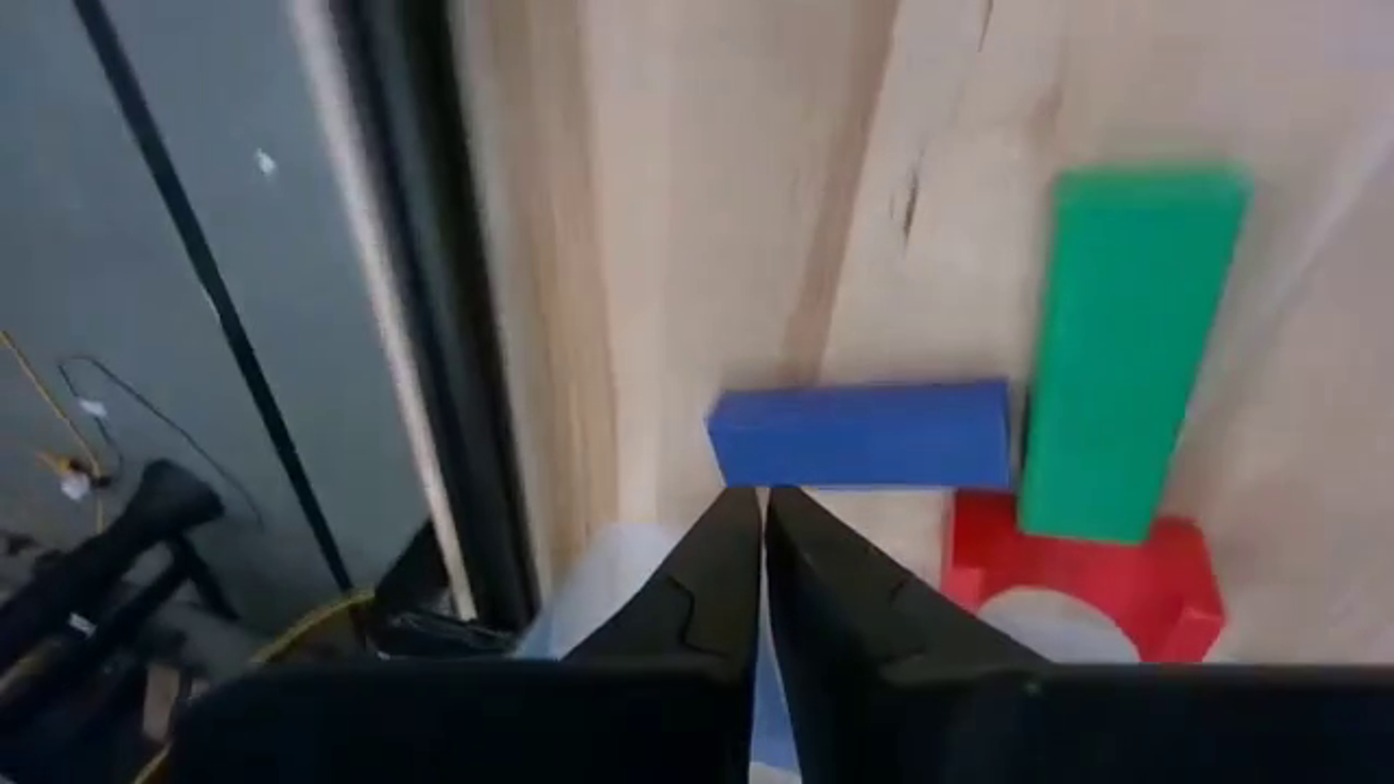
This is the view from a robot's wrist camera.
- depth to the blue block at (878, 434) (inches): 7.0
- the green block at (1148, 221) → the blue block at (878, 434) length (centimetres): 7.4
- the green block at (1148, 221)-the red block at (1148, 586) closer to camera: green block
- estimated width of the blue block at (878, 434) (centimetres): 2.7
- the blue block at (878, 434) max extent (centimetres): 7.4
